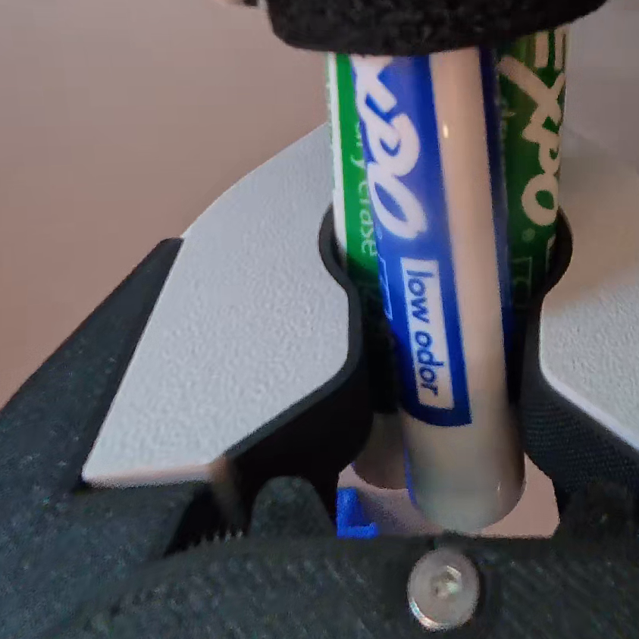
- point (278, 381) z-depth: 3.1 inches
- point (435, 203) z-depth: 2.7 inches
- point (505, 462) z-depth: 3.5 inches
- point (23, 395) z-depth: 3.2 inches
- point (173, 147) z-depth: 10.1 inches
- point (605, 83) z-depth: 7.5 inches
